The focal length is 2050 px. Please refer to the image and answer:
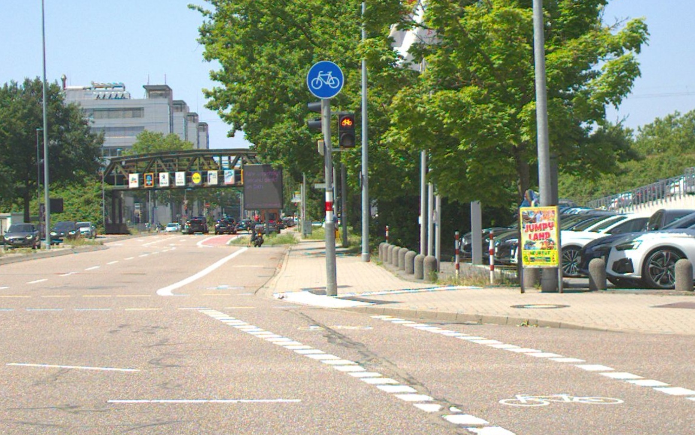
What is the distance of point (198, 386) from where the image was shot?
16.2 metres

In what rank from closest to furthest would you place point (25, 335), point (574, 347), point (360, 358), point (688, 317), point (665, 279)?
point (360, 358), point (574, 347), point (25, 335), point (688, 317), point (665, 279)

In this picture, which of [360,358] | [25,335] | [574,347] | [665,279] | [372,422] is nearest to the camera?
[372,422]

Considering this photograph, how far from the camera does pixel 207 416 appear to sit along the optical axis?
1401cm

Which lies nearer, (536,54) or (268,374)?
(268,374)

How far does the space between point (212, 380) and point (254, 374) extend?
65 centimetres

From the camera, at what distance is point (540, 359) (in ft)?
61.2

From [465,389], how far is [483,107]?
16.8 m

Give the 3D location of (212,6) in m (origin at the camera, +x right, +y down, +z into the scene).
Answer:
(-4.41, -6.84, 66.98)

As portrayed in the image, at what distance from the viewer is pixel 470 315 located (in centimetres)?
2606

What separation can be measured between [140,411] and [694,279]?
51.7ft

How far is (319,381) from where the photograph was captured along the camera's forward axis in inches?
654

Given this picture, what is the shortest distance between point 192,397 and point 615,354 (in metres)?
5.52

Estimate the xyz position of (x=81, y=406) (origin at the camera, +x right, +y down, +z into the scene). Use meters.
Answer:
(-1.92, 1.35, 14.78)

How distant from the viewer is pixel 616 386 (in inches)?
634

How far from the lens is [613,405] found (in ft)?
47.9

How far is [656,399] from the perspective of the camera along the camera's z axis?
49.1 feet

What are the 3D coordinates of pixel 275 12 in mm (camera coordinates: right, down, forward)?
(-2374, -6745, 67965)

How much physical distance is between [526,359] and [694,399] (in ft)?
12.5

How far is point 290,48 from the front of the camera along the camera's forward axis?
207 feet

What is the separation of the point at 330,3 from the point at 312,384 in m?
48.7

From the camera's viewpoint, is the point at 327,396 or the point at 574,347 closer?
the point at 327,396

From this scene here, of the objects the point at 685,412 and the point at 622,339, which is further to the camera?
the point at 622,339
